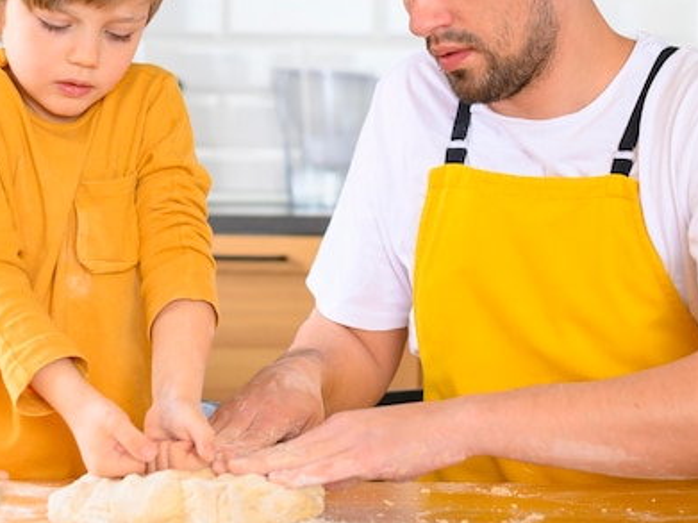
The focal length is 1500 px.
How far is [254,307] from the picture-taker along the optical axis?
2.91 meters

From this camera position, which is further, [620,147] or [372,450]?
[620,147]

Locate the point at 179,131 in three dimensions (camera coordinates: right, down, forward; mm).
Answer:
(-214, -164, 1884)

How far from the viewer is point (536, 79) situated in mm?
1842

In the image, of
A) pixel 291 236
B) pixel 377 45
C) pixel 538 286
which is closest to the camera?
pixel 538 286

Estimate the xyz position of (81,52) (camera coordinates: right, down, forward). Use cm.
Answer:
(-29, -23, 164)

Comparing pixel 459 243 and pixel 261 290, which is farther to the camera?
pixel 261 290

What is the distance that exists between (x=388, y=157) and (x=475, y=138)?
0.13 metres

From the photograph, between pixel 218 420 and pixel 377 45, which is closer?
pixel 218 420

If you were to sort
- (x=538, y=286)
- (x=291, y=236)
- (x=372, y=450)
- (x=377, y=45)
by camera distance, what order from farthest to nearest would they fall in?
(x=377, y=45), (x=291, y=236), (x=538, y=286), (x=372, y=450)

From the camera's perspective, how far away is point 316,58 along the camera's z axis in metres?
3.50

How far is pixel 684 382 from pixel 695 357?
4 cm

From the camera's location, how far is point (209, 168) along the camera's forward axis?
347 centimetres

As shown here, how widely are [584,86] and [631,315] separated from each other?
0.30 metres

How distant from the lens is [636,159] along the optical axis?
5.75 ft

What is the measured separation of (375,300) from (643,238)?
39 centimetres

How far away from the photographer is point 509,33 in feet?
5.84

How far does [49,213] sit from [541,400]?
0.64 metres

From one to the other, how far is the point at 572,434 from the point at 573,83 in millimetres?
540

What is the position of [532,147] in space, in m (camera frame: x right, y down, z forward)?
(0.22, -0.14, 1.82)

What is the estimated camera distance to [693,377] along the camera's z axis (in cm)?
148

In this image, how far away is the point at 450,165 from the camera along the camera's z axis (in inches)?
72.0

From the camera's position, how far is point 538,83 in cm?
185
